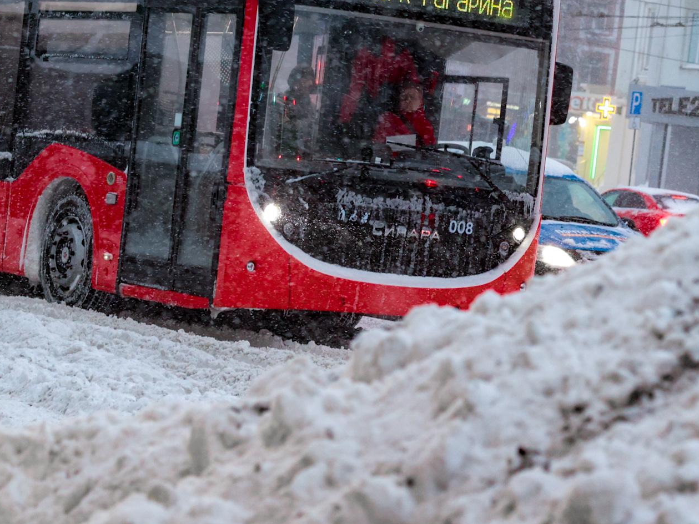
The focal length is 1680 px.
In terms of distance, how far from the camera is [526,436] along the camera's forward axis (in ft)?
11.2

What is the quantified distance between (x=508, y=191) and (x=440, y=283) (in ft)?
2.69

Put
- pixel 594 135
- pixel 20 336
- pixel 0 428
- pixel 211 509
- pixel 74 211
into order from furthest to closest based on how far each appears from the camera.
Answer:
pixel 594 135
pixel 74 211
pixel 20 336
pixel 0 428
pixel 211 509

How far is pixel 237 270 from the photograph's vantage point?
37.0 feet

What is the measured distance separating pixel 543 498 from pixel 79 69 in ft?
32.8

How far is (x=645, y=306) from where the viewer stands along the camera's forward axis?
379 cm

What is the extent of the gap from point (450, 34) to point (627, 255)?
7.39m

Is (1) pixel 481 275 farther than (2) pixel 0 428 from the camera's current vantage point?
Yes

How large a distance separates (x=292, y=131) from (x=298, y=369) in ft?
22.7

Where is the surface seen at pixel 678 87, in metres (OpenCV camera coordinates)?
(9.22, -4.87, 46.58)

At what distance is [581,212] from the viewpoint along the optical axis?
57.0 feet

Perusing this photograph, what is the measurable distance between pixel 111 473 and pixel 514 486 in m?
1.24

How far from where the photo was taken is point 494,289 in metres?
12.5

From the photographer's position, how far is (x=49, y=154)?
12.9m

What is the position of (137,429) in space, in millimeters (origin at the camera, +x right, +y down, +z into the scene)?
(-541, 428, 4383)

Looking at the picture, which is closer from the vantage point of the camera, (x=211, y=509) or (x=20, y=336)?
(x=211, y=509)

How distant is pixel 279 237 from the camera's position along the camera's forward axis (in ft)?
36.9

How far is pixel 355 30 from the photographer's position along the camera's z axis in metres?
11.2

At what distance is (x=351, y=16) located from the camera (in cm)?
1122

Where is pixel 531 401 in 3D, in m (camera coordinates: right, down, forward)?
(0.38, 0.29, 3.53)

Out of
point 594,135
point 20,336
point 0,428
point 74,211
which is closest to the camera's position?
point 0,428

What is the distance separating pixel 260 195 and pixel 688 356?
777 cm
